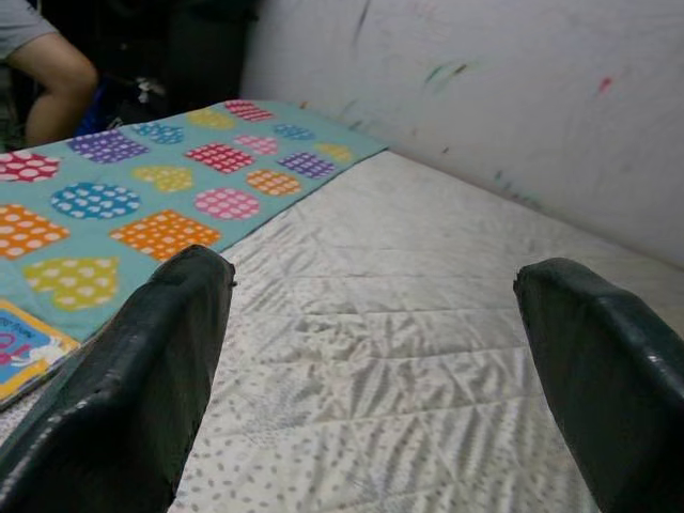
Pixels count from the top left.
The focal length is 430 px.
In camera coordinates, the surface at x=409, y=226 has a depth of 100.2 cm.
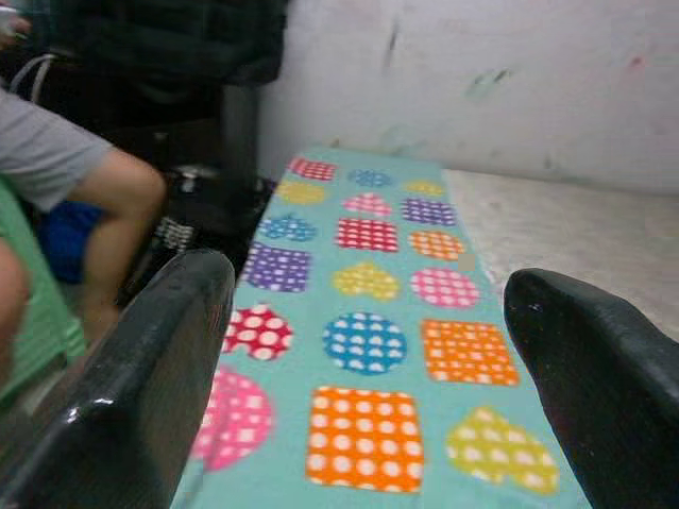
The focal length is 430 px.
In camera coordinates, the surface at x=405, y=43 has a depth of 127.1 cm.
